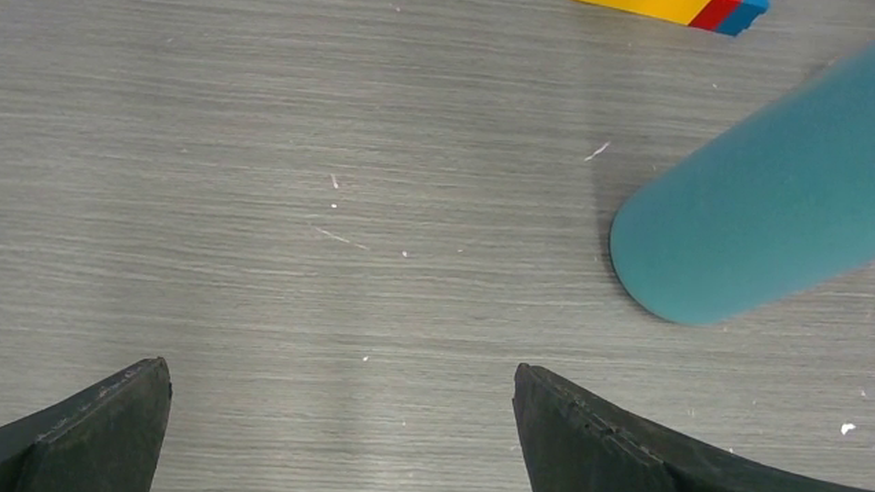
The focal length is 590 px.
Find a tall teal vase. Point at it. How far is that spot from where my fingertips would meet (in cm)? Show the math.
Where the fingertips would meet: pixel (337, 372), depth ≈ 14.9 cm
Tall teal vase: pixel (801, 195), depth ≈ 25.3 cm
Ahead = object depth − fingertip depth = 25.3 − 14.9 = 10.4 cm
Right of the fingertips ≈ 19.7 cm
Down from the fingertips ≈ -6.3 cm
Distance = √(ahead² + right² + down²) = √(10.4² + 19.7² + (-6.3)²) = 23.2 cm
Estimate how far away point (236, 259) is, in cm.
37.5
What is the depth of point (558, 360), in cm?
37.6
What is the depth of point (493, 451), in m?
0.360
